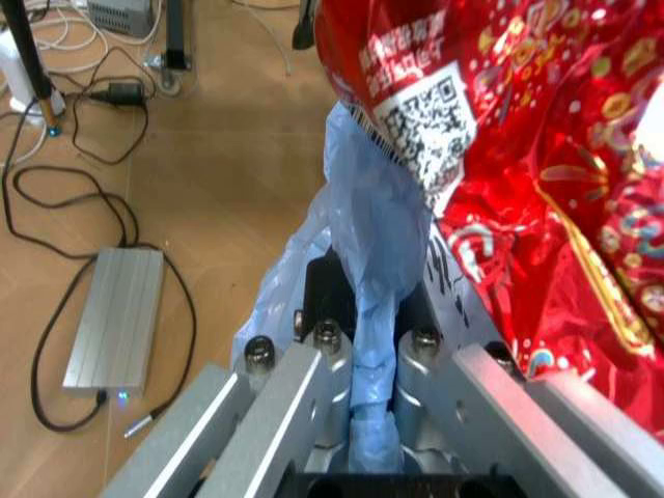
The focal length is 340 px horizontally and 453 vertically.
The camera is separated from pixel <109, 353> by 68 cm.
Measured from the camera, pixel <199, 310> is 81 cm away.
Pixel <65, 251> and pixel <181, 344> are 33 cm apart.
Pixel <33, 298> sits 72 cm from the camera.
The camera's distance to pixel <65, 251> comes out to 79 cm.
